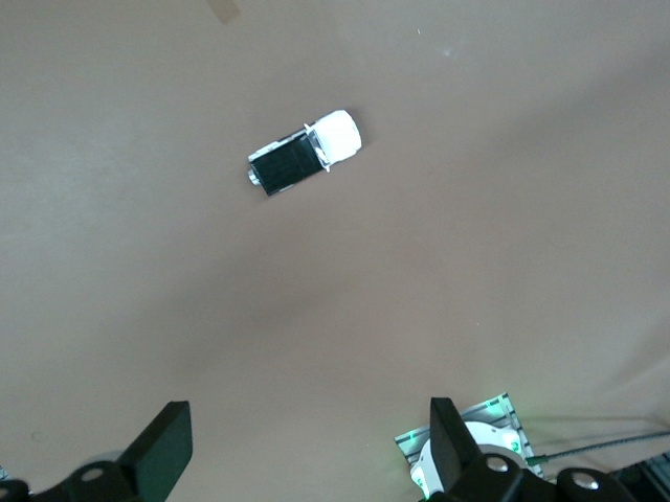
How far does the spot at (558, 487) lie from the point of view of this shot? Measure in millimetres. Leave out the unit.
99
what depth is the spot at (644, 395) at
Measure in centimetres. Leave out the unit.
64.6
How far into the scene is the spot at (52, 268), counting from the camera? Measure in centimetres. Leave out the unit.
52.6
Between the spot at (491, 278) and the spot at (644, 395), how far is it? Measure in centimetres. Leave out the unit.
35.2
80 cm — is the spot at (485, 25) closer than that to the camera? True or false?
true
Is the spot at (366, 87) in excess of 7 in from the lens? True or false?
true
